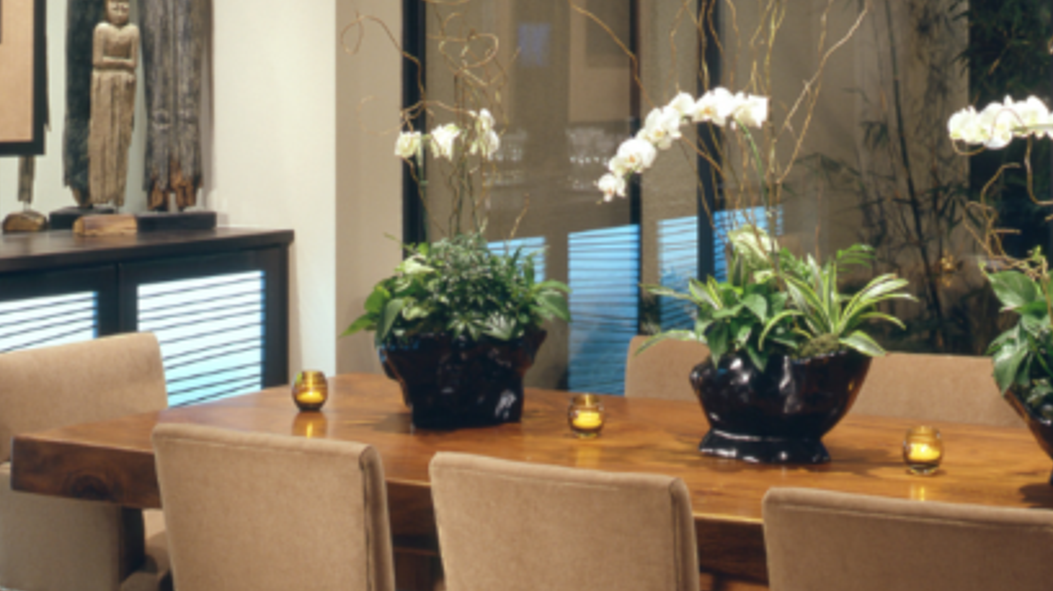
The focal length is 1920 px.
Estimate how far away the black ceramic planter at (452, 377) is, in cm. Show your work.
Opposite edges: (378, 348), (547, 334)
Physical size ≈ 34.6 cm
Size in the image = √((547 - 378)² + (348 - 334)²) = 170 px
Distance from the camera = focal length · physical size / size in the image = 1920 · 34.6 / 170 = 390.8 cm
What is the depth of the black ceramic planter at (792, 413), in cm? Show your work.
Opposite edges: (690, 380), (867, 376)
Physical size ≈ 32.7 cm
Size in the image = √((867 - 690)² + (380 - 376)²) = 177 px
Distance from the camera = focal length · physical size / size in the image = 1920 · 32.7 / 177 = 354.7 cm
